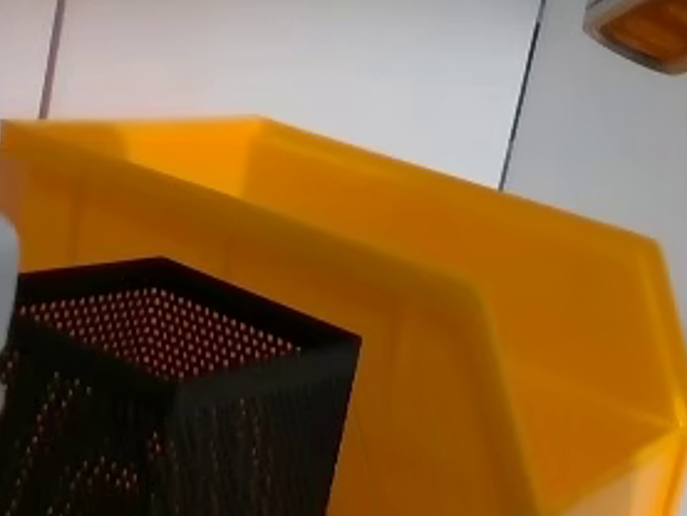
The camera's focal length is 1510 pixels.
**Say which is nearer to the lens: point (26, 323) or point (646, 457).**
Point (26, 323).

**Quick one: depth of the trash can at (440, 351)? In cm, please.**
42.6 centimeters.

**Seen from the camera, which is farther off, point (65, 147) or point (23, 348)?**
Point (65, 147).

**How far is the trash can at (440, 351) from the pen holder at (152, 499)? In cm, please.**
11.7 centimeters.

**Find the distance between the pen holder at (152, 499) and the camera. In cm, please.**
33.5 centimeters.

**What is the depth value of point (487, 264)? In cm, please.**
55.8 centimeters.

**What is the direct line distance between point (137, 494) and point (487, 264)? In cm, please.**
24.7 centimeters.

**Work out how far point (26, 323) is from point (646, 457). In cm, please.**
22.2 centimeters.

